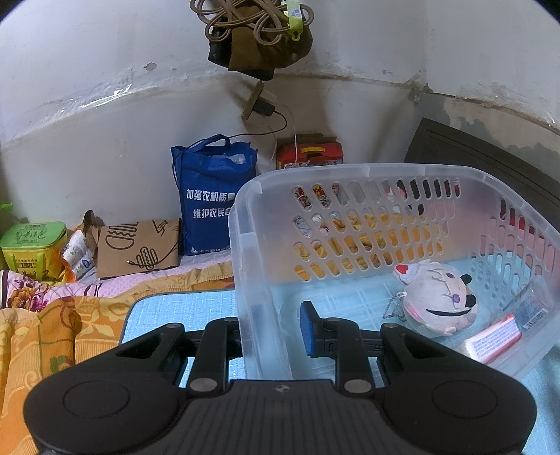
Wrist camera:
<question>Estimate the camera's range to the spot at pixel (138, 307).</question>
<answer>I'd say 25.8 cm.</answer>
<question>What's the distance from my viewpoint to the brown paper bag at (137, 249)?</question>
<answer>77.7 cm from the camera.</answer>
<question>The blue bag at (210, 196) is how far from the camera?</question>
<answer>It's 74.3 cm away.</answer>
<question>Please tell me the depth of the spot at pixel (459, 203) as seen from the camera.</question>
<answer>I'd estimate 22.9 cm.</answer>
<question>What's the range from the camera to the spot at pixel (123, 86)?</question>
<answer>Somewhere near 56.6 cm.</answer>
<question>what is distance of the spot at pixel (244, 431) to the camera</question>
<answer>Close to 4.5 cm.</answer>
